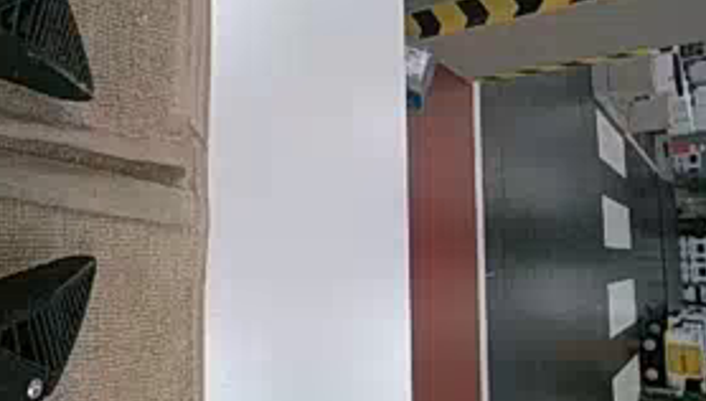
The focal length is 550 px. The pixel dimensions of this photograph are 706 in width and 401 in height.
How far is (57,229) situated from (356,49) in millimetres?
260

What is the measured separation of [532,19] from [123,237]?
2220mm

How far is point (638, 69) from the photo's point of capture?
612.4 cm

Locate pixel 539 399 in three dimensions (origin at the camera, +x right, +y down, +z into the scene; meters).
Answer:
(1.216, 1.315, 3.856)

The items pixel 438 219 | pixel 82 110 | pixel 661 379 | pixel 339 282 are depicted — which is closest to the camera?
pixel 82 110

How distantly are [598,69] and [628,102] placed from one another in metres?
1.38

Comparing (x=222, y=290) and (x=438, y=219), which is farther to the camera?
(x=438, y=219)

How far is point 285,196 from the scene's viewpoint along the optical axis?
0.33m

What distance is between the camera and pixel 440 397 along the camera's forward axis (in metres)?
2.56

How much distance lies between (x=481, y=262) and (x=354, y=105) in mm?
2757

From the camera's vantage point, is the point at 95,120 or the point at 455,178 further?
the point at 455,178

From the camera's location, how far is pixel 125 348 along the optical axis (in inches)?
8.75

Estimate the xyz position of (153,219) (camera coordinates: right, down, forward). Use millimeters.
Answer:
(-88, 8, 235)

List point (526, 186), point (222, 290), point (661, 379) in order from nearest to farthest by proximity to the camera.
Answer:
point (222, 290) < point (526, 186) < point (661, 379)

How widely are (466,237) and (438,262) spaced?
36.3cm

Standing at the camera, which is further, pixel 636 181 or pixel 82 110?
pixel 636 181

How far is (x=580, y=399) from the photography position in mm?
4827

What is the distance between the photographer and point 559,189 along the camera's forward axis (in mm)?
4691

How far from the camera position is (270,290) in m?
0.31

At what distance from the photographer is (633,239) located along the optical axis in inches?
312.69

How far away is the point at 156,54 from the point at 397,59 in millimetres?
245

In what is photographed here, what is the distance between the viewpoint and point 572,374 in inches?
183.76

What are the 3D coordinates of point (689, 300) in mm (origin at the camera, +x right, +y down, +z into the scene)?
(7238, 2159, 12908)
